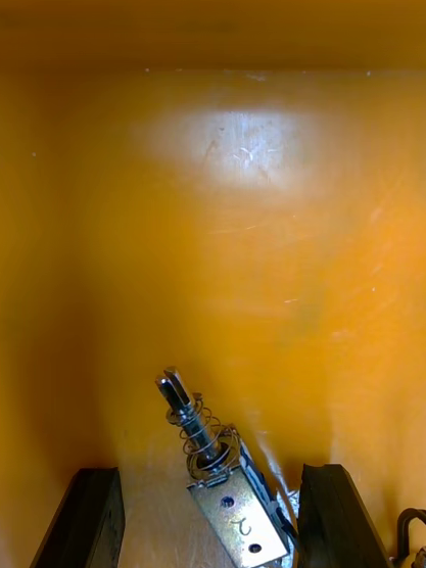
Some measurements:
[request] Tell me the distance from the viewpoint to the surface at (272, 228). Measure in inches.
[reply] 3.5 in
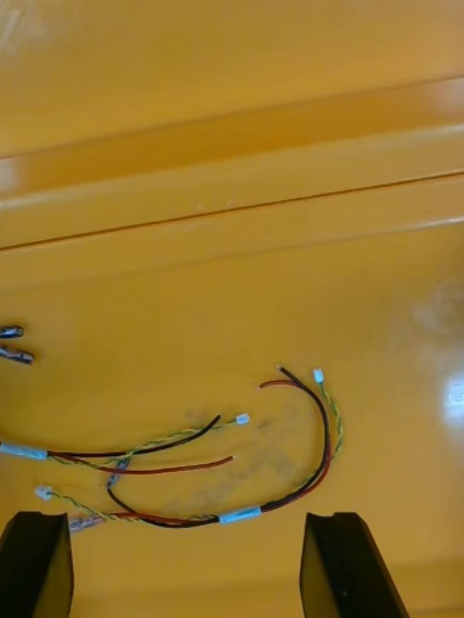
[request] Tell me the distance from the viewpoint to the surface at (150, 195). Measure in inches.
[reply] 5.9 in
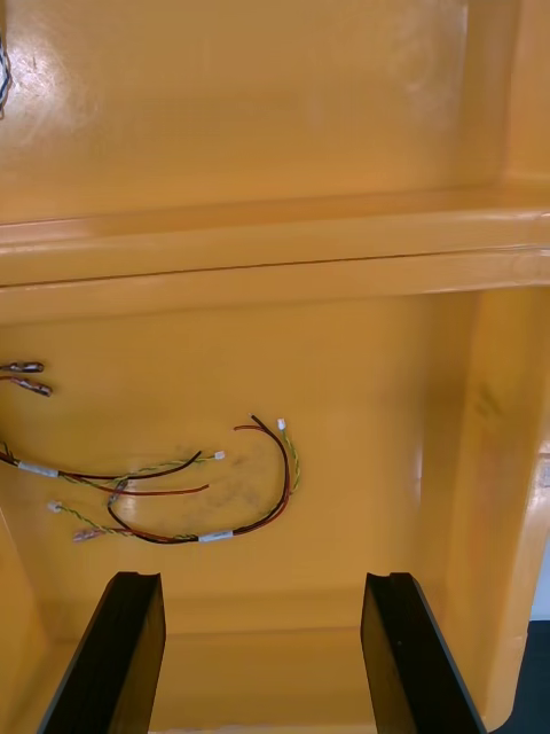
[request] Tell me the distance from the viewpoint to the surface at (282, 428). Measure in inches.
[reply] 10.7 in
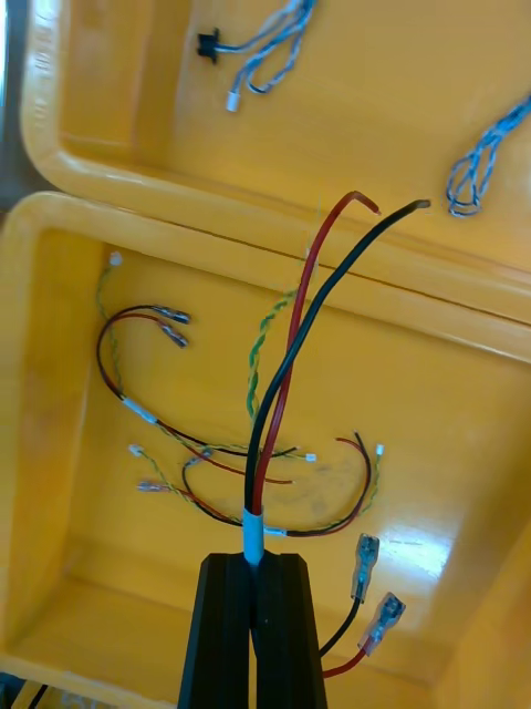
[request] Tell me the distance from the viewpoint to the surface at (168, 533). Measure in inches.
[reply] 12.2 in
